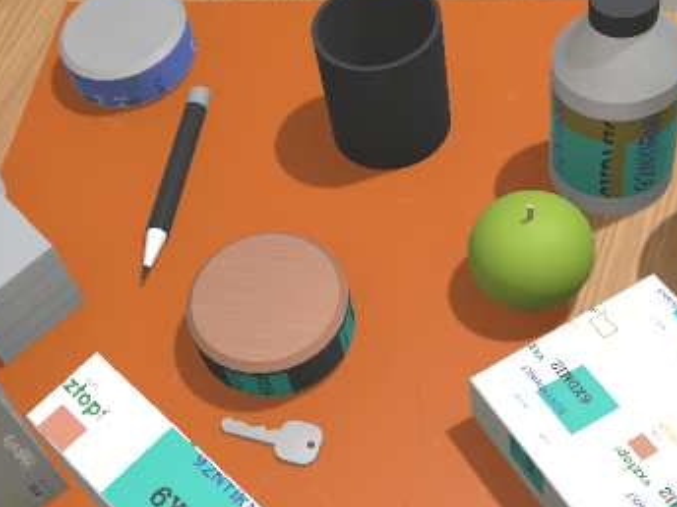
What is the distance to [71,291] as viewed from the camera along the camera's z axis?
25.07 inches

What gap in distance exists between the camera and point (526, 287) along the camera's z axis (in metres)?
0.575

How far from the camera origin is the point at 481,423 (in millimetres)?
575

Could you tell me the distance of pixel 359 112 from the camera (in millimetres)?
636

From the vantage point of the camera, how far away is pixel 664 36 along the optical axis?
0.560 m

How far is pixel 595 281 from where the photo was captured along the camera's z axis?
24.32 inches

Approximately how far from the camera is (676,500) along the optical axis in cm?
50.8

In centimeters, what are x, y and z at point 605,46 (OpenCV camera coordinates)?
(11.9, -9.5, 55.6)

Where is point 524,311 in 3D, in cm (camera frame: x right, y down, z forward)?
(9.2, 3.0, 61.2)

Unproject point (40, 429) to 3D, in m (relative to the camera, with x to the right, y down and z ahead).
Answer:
(-0.109, 0.065, 0.414)

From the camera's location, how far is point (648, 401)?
534 millimetres

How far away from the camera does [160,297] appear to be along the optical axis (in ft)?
2.118
